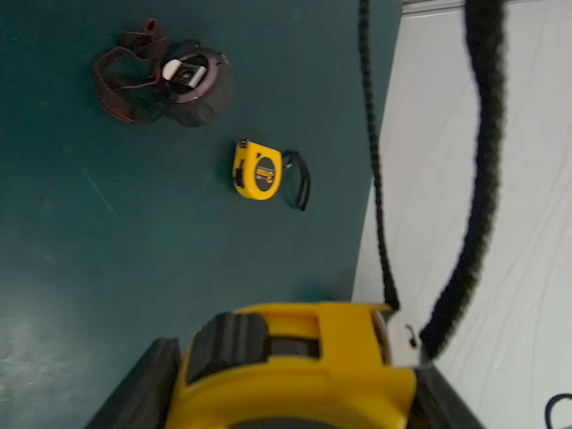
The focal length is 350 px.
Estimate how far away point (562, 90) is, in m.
0.53
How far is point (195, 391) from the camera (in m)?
0.07
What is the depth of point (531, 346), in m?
0.50
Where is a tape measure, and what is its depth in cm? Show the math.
Pixel: (291, 400)
Edge pixels: (173, 394), (414, 394)
Size in the image = 414 - 173 = 241 px
Actual size ≈ 5.0 cm
Depth = focal length × actual size / size in the image = 350 × 5.0 / 241 = 7.3 cm
